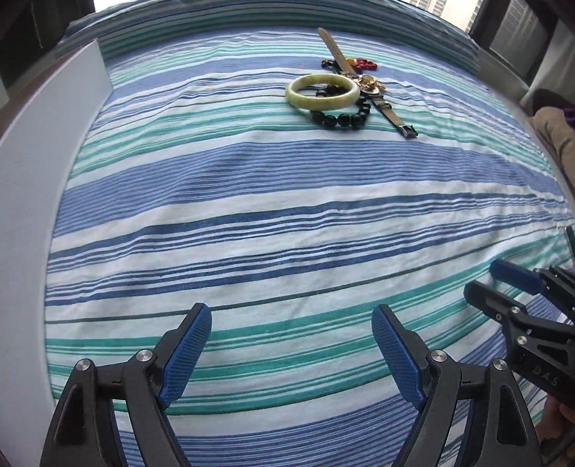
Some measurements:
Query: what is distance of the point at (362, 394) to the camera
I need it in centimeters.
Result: Somewhere near 11 cm.
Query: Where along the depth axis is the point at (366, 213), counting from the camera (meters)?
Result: Somewhere near 0.16 m.
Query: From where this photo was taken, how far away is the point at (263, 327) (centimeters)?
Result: Looks like 12 cm.
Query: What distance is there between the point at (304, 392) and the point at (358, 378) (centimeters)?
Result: Approximately 3 cm.
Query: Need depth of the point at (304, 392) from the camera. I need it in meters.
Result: I'd say 0.11 m.
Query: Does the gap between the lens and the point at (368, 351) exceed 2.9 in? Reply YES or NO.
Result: YES
